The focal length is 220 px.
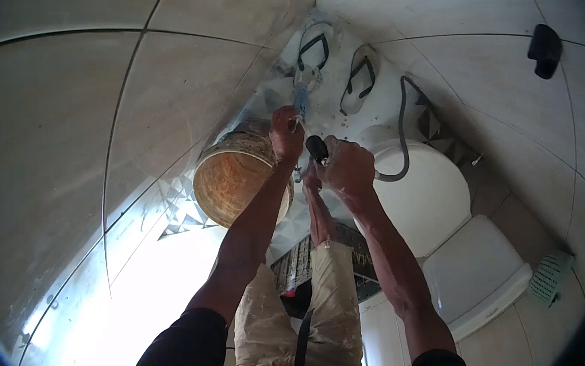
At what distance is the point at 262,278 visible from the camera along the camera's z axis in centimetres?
68.2

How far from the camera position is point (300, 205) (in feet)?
3.698

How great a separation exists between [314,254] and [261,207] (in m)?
0.327

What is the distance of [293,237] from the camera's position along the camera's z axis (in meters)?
1.228

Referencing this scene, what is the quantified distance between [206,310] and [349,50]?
86.6cm

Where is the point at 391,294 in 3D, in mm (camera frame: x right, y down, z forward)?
(172, 200, 329)

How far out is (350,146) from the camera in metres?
0.344

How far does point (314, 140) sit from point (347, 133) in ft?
1.799

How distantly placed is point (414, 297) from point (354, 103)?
0.727m

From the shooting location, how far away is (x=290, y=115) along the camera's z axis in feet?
1.568

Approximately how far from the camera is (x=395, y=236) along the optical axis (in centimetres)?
34.0

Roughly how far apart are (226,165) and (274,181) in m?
0.527

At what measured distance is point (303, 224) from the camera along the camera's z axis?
1195mm

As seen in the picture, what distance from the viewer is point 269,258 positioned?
4.385 ft

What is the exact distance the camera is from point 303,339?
433 millimetres

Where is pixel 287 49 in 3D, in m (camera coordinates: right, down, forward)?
(-0.015, -0.487, 0.721)

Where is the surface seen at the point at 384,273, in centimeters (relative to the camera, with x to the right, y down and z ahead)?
(15.4, 15.7, 33.3)
